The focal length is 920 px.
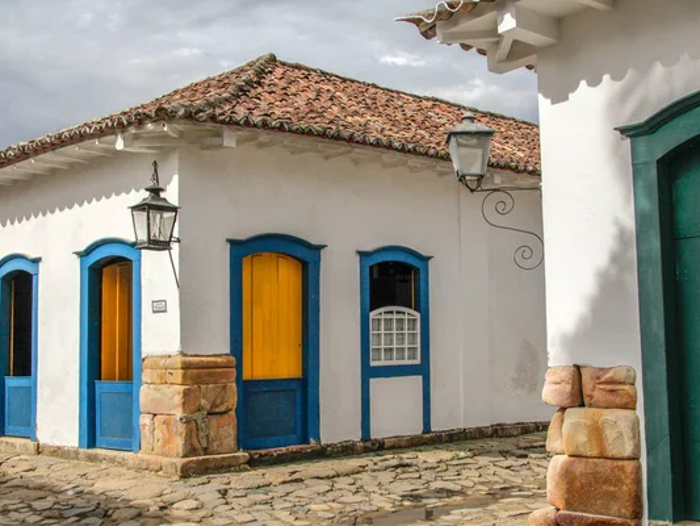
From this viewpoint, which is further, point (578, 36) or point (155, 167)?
point (155, 167)

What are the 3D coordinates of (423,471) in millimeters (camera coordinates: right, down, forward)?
(793, 2246, 9941)

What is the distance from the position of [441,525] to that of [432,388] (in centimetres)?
472

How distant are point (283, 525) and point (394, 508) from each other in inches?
44.6

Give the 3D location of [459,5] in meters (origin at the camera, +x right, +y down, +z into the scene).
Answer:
(0.77, -1.81, 6.50)

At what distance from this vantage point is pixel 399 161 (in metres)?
11.5

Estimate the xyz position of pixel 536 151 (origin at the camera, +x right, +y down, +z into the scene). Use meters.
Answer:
(2.83, -1.69, 14.02)

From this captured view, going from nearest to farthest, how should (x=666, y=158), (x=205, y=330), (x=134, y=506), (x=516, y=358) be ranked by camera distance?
(x=666, y=158) → (x=134, y=506) → (x=205, y=330) → (x=516, y=358)

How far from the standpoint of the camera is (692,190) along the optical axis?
231 inches

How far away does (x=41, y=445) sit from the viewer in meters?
11.6

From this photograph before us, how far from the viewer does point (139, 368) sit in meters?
10.1

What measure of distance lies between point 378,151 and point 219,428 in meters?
3.72

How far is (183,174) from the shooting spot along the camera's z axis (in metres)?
9.91

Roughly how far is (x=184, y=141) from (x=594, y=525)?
235 inches

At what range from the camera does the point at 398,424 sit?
38.1 feet

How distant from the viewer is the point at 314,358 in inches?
425

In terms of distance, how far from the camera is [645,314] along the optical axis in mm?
5925

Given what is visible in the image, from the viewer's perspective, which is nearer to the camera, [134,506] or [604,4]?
[604,4]

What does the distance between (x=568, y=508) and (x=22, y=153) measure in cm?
782

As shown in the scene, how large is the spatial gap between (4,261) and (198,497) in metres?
5.78

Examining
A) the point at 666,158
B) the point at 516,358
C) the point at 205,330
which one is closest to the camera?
the point at 666,158

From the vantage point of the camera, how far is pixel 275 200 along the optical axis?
1061cm
